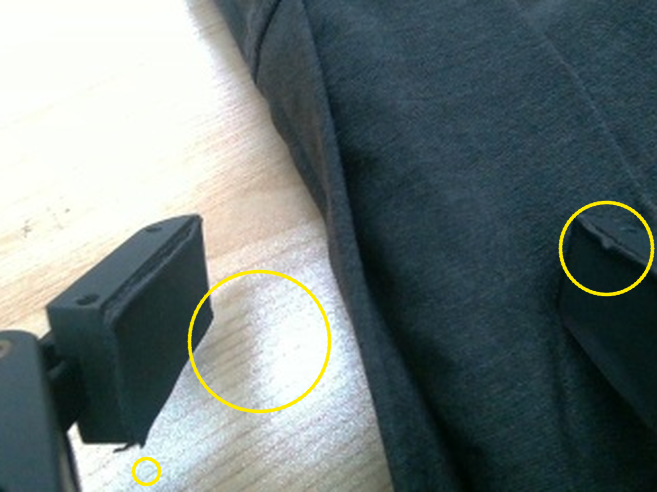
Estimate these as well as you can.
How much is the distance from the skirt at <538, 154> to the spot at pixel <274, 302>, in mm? In the real scene, the skirt at <538, 154> and the spot at pixel <274, 302> are separated by 74 mm, point to point.
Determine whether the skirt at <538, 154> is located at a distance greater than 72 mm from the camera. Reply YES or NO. YES
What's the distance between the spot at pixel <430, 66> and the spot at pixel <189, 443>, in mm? Straight-line distance, the spot at pixel <430, 66> to the spot at pixel <189, 443>: 111 mm.
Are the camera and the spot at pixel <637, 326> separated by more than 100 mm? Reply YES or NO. NO
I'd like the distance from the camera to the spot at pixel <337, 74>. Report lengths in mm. Measured from the camera, the spot at pixel <337, 74> is 111 mm away.
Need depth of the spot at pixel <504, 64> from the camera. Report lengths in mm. Seen from the camera, the spot at pixel <504, 64> lies at a depth of 119 mm.
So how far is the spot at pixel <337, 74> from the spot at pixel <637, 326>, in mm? distance from the spot at pixel <337, 74> to the spot at pixel <637, 326> is roughly 85 mm
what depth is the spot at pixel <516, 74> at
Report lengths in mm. The spot at pixel <516, 74> is at a depth of 117 mm.
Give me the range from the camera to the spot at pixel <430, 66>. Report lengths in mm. The spot at pixel <430, 66> appears at a camera distance of 119 mm.
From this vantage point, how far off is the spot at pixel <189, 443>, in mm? Seen from the camera, the spot at pixel <189, 443> lies at a depth of 100 mm.
